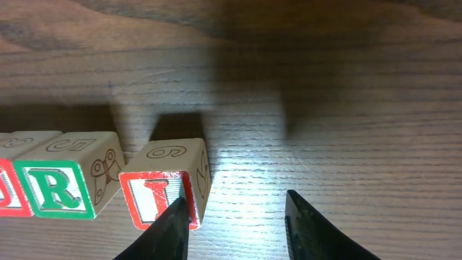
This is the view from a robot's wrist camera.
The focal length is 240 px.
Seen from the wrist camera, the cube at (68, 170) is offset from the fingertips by 6.5 cm to the left.
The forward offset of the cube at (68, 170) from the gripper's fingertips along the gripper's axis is 0.6 cm.
